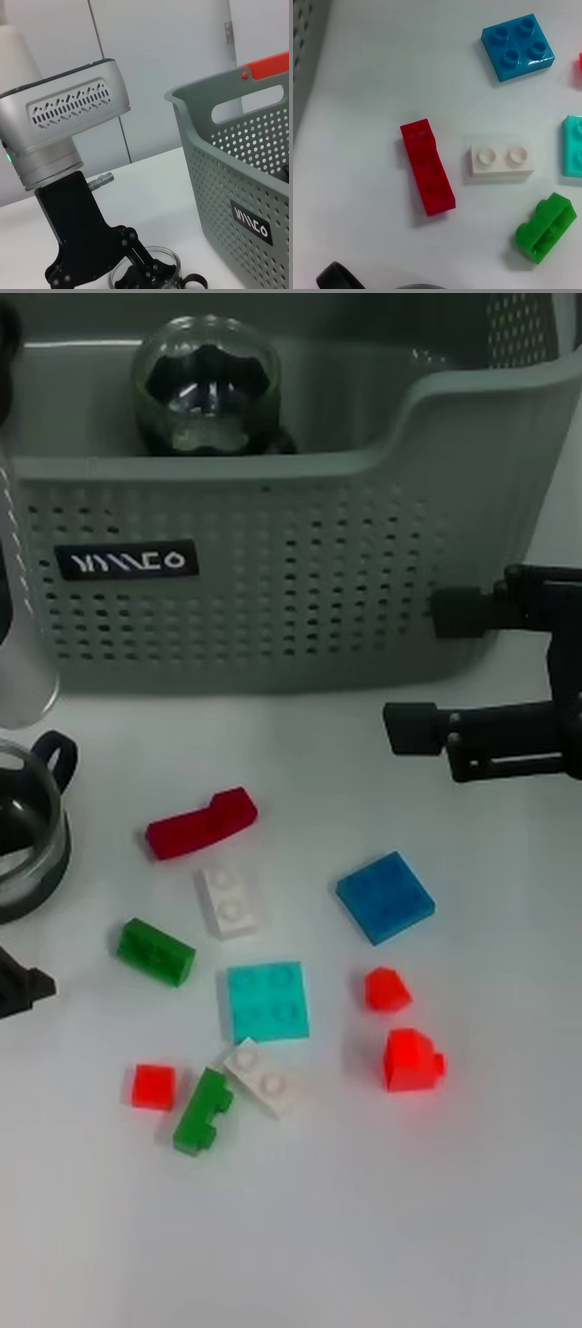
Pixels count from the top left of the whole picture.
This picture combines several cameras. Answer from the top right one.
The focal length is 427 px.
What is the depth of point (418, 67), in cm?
24.9
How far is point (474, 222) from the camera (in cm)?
21.8
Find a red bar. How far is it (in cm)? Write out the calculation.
Location: (427, 177)
Edge pixels: (412, 122), (442, 212)
Size in pixels = sqrt((442 - 412)^2 + (212 - 122)^2) = 95 px
Actual size: about 4.9 cm
Distance = focal length * actual size / size in pixels = 427 * 4.9 / 95 = 22.0 cm
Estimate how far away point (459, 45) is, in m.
0.25
